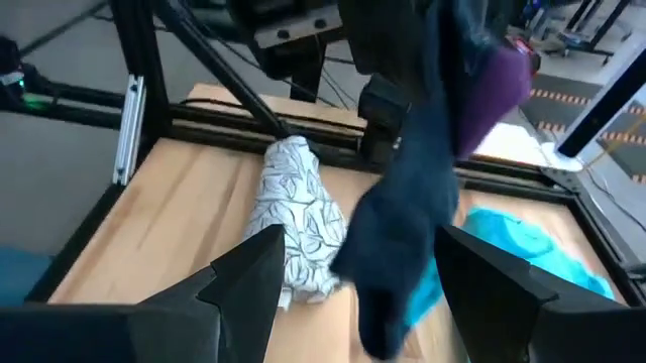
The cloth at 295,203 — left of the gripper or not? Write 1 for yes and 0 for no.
1
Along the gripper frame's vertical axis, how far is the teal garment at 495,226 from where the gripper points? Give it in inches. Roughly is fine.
Move 6in down.
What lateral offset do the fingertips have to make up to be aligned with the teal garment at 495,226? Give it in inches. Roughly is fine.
Should be 8in to the right.
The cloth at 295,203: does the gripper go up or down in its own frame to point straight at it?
Shift down.
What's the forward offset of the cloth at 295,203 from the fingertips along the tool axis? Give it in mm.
Close to 304mm.
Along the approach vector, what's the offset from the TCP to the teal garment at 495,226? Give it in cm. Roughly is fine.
28cm in the pointing direction.
